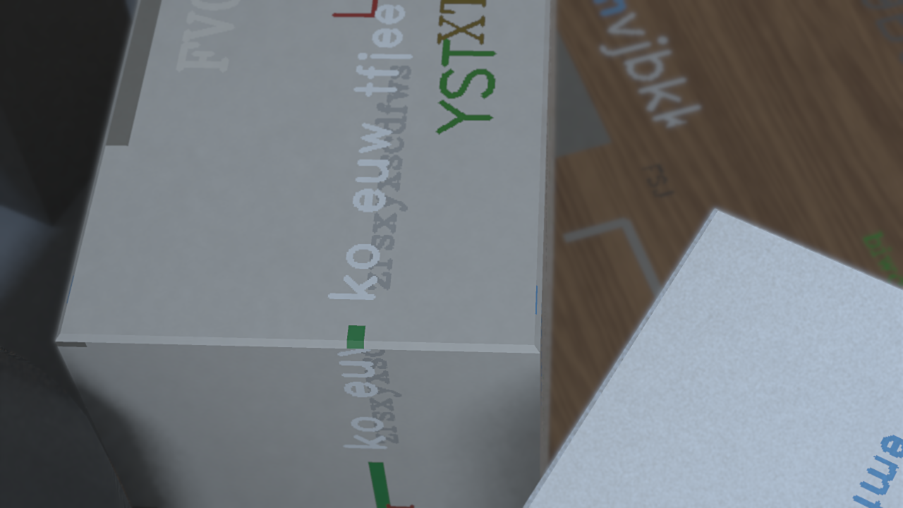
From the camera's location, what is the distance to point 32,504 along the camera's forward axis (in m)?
0.190

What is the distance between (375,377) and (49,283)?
0.253m

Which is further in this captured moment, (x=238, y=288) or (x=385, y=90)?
(x=385, y=90)

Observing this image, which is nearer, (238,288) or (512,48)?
(238,288)

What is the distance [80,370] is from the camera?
0.717ft

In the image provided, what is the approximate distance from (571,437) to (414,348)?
0.033 m

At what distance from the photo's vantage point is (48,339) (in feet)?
1.427

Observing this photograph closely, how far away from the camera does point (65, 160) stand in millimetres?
452

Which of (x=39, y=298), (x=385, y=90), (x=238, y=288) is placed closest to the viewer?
(x=238, y=288)

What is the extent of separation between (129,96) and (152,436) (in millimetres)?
51

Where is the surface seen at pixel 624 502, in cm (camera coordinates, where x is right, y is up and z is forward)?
(2.0, -2.8, 17.9)

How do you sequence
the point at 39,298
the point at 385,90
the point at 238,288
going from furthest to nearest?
the point at 39,298, the point at 385,90, the point at 238,288

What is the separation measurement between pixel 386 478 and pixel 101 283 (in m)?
0.054

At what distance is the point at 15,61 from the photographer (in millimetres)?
413

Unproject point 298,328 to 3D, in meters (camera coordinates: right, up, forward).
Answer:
(-0.021, -0.010, 0.211)

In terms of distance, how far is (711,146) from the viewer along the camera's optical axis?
0.477 metres

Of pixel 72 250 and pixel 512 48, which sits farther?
pixel 72 250

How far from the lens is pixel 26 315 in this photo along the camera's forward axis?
44.0 centimetres

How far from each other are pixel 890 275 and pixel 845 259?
0.013m

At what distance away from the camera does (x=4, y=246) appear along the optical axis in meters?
0.454

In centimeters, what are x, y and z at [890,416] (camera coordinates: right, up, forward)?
(5.2, -1.9, 18.4)

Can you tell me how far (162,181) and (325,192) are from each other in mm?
24

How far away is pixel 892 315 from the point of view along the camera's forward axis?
192 mm
